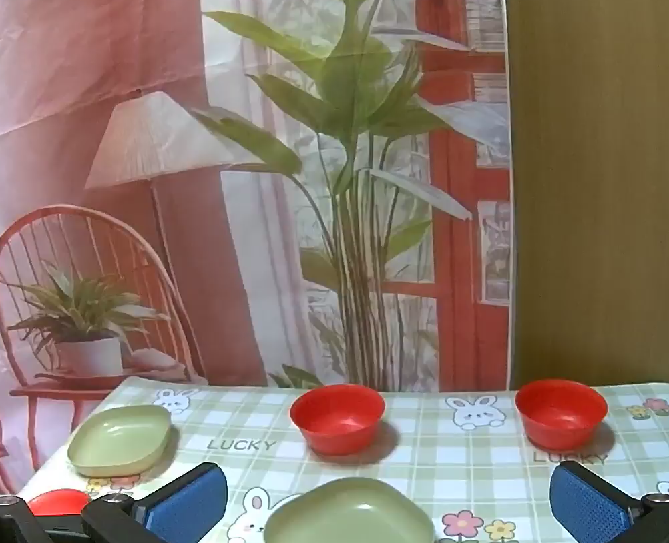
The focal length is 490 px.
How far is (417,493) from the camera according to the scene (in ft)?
1.655

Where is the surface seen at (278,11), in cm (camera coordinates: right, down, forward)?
(-8.2, -35.0, 60.7)

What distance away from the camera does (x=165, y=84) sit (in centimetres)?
65.4

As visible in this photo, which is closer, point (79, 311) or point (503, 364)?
point (503, 364)

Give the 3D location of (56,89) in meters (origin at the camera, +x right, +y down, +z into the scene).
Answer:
(-0.439, -0.302, 0.670)

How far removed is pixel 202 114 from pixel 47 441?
745mm

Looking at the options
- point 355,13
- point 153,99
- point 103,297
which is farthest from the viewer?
point 103,297

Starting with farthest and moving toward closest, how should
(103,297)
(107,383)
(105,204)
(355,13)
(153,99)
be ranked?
(107,383)
(103,297)
(105,204)
(153,99)
(355,13)

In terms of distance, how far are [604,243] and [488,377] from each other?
27.2 cm

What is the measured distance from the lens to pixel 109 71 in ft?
2.147

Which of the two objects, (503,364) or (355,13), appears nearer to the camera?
(355,13)

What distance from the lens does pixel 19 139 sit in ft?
2.296

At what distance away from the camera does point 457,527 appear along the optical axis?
1.463ft

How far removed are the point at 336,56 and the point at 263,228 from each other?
0.263 meters

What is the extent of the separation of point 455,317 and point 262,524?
1.309 feet

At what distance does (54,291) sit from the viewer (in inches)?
31.48

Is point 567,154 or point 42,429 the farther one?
point 42,429

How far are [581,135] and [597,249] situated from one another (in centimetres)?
16.7

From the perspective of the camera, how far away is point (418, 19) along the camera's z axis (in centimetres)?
58.9

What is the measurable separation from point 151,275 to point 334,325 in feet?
1.002

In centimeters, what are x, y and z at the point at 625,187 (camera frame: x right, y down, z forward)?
(39.7, -13.1, 61.0)

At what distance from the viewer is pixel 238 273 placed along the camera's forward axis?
2.469 feet

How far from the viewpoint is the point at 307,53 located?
2.044 feet
